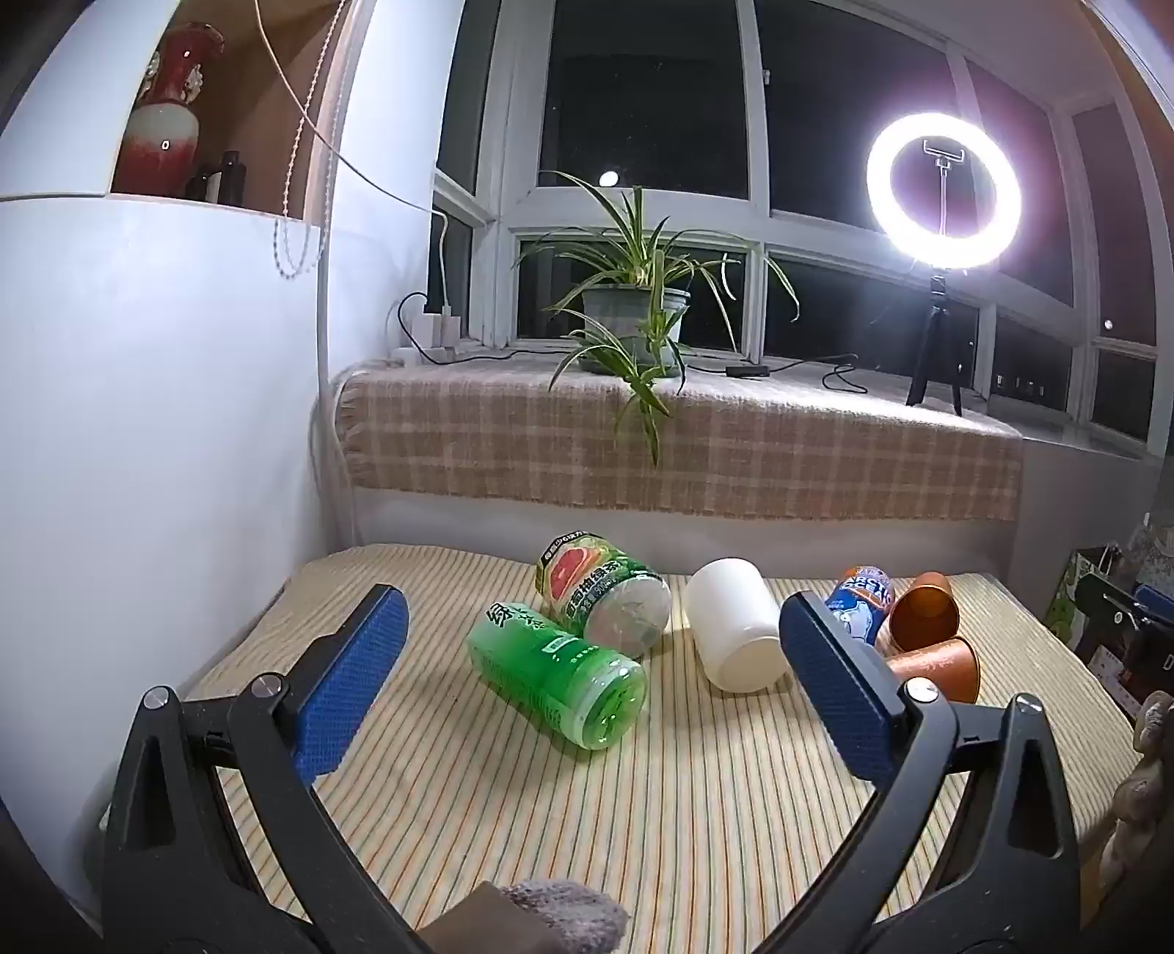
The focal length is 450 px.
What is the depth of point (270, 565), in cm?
40.6
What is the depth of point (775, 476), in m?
0.473
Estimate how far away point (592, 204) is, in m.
1.079
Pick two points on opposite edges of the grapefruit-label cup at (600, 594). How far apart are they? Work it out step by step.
Physical size ~ 12.1 cm
Opposite edges: (541, 556), (661, 633)
Size in pixels = sqrt((661 - 541)**2 + (633 - 556)**2) = 143 px
